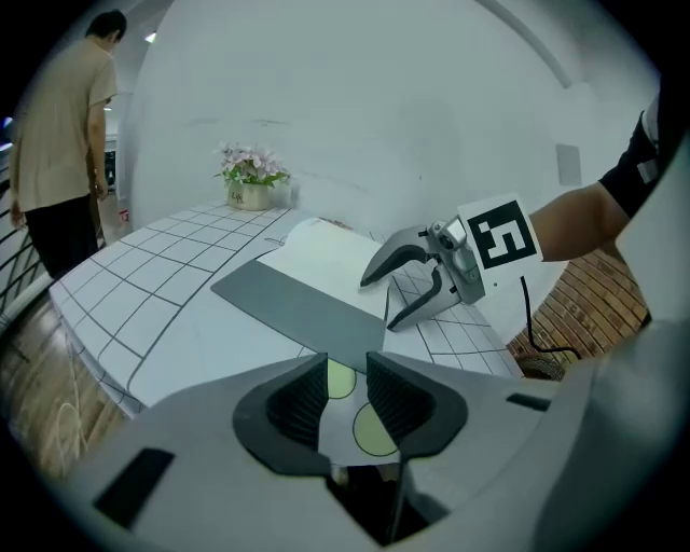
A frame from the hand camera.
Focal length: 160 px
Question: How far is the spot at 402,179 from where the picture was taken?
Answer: The depth is 520 mm.

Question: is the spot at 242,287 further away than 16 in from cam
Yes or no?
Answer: no

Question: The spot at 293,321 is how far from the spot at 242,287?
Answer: Estimated: 82 mm.

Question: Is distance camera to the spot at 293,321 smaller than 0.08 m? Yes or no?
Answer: no

